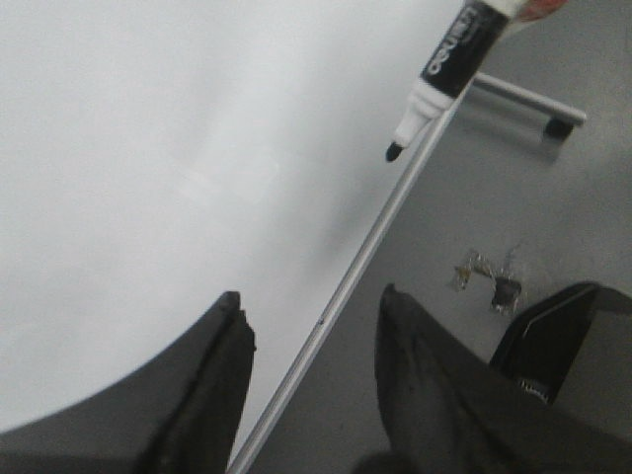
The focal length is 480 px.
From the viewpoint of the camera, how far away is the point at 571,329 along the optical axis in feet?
2.894

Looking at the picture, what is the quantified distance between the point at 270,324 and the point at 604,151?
1.132 metres

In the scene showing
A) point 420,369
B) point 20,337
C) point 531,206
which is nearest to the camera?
point 420,369

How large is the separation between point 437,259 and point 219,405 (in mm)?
1098

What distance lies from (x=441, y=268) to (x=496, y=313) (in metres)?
0.152

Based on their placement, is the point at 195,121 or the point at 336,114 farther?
the point at 336,114

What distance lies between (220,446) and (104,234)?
206 millimetres

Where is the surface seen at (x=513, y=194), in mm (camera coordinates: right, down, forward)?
(478, -51, 1180)

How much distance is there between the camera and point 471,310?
109.5 centimetres

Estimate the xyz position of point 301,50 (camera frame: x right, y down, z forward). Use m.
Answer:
(-0.010, -0.108, 0.320)

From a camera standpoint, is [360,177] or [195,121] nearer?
[195,121]

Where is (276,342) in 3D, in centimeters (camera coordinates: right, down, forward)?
(-3.1, 9.7, 36.9)

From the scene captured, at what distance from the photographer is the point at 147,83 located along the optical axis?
0.266m

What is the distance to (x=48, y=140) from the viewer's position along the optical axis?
0.243 metres

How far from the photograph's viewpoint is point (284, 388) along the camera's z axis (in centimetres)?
38.6

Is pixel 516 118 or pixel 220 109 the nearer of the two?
pixel 220 109

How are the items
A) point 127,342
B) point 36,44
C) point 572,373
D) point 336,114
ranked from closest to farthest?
point 36,44 → point 127,342 → point 336,114 → point 572,373

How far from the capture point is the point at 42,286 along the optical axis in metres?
0.256

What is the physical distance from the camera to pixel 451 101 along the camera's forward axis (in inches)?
5.95

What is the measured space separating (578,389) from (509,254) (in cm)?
41.2

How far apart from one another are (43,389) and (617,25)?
1.490 metres

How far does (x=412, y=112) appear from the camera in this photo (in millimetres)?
160

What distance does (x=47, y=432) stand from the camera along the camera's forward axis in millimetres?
63
